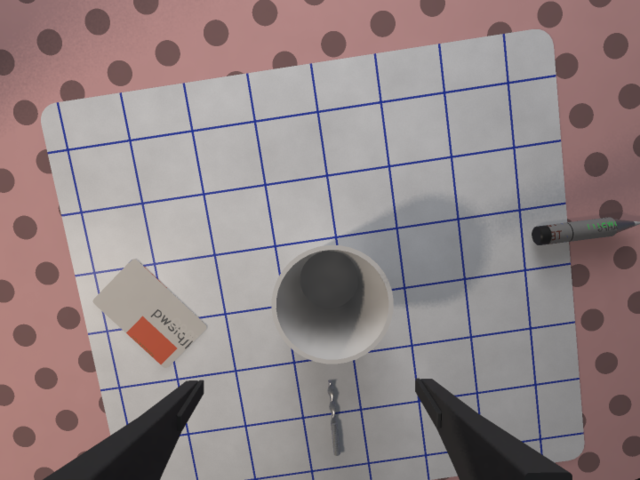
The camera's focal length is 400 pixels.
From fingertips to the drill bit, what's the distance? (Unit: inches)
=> about 7.9 in
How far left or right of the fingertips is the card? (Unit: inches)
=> 5.4 in left
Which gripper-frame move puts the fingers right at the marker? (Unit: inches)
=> 8.5 in right; 2.3 in up; 5.8 in forward
